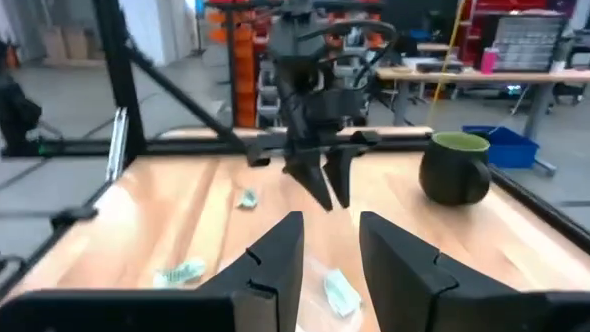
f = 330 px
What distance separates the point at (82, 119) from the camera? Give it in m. 3.328 meters, roughly.
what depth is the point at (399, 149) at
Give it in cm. Somewhere near 74.2 centimeters.
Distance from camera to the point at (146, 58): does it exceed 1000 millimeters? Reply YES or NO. NO
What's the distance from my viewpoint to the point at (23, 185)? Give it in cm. Around 233.4 centimeters.
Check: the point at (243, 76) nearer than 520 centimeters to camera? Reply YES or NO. YES
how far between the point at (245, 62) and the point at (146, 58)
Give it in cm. Best guess: 187.3 centimeters.
